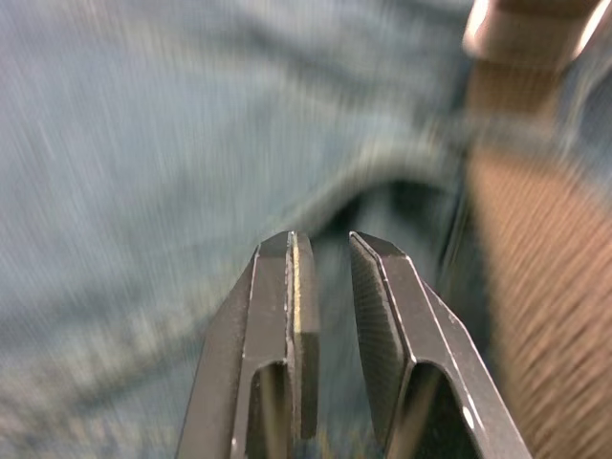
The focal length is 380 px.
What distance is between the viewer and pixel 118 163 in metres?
0.11

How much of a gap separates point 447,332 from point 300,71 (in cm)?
11.7

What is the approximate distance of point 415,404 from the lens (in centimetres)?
6.0

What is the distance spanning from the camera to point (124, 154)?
112mm

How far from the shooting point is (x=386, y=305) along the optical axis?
0.216 feet

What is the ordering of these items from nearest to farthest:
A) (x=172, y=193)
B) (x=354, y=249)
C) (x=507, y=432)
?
1. (x=507, y=432)
2. (x=354, y=249)
3. (x=172, y=193)

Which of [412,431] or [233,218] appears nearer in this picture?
[412,431]

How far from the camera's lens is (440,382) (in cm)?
5.7

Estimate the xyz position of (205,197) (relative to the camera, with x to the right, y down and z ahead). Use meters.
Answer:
(-0.030, -0.009, 0.114)

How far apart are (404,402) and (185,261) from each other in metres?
0.07

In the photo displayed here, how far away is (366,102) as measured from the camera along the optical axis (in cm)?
14.5

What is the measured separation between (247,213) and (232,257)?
0.01m

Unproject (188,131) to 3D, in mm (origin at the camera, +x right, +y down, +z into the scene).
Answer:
(-37, -31, 121)

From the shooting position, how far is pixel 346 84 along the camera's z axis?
148 millimetres

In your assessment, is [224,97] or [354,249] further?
[224,97]

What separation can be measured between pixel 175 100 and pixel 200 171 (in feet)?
0.10

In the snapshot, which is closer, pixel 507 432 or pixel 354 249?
pixel 507 432

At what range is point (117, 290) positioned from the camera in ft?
0.33

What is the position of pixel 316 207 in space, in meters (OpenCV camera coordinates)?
(0.004, -0.007, 0.122)

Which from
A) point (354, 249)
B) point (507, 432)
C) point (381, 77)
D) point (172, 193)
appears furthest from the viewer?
point (381, 77)

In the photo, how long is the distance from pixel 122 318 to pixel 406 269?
0.07 m

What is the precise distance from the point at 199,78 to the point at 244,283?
9.7 centimetres

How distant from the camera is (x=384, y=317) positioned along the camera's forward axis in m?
0.07
